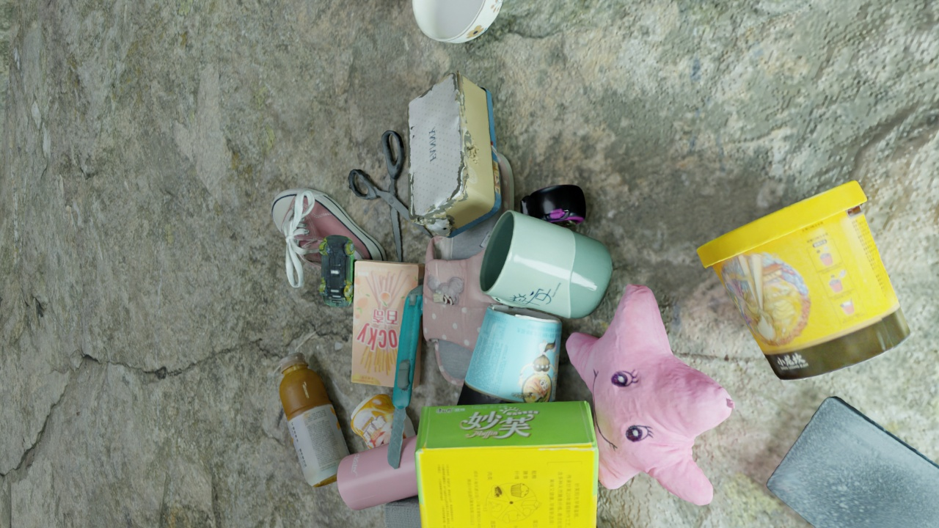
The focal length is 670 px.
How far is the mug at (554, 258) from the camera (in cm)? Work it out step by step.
Edge pixels: (484, 249), (606, 290)
Actual span: about 12.4 cm
Span in pixels = sqrt((606 - 484)^2 + (290 - 249)^2) = 129 px
Depth = focal length * actual span / span in pixels = 670 * 12.4 / 129 = 64.4 cm
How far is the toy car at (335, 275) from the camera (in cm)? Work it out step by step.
Edge pixels: (336, 235), (337, 306)
Actual span: about 9.1 cm
Span in pixels = sqrt((337 - 336)^2 + (306 - 235)^2) = 71 px
Depth = focal length * actual span / span in pixels = 670 * 9.1 / 71 = 85.9 cm
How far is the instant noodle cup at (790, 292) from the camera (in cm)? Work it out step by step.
Edge pixels: (702, 264), (867, 199)
Actual span: about 13.0 cm
Span in pixels = sqrt((867 - 702)^2 + (264 - 199)^2) = 177 px
Depth = focal length * actual span / span in pixels = 670 * 13.0 / 177 = 49.2 cm
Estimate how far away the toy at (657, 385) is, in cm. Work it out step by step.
Edge pixels: (636, 284), (692, 503)
Actual span: about 20.0 cm
Span in pixels = sqrt((692 - 636)^2 + (503 - 284)^2) = 226 px
Depth = focal length * actual span / span in pixels = 670 * 20.0 / 226 = 59.3 cm
